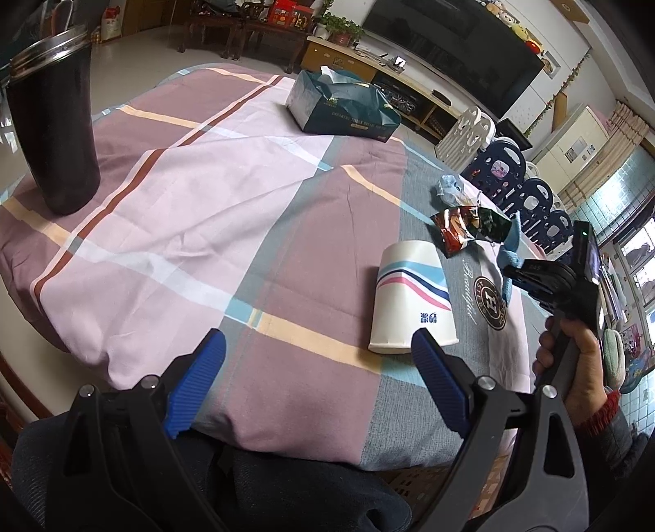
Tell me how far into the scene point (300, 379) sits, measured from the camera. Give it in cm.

Looks like 15.5 centimeters.

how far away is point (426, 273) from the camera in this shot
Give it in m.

0.193 meters or so.

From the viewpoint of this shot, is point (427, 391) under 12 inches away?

yes

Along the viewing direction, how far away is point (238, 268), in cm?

Approximately 17.9 centimeters.

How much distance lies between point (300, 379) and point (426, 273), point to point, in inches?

I get 5.0 inches.

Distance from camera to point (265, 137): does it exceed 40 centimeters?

no

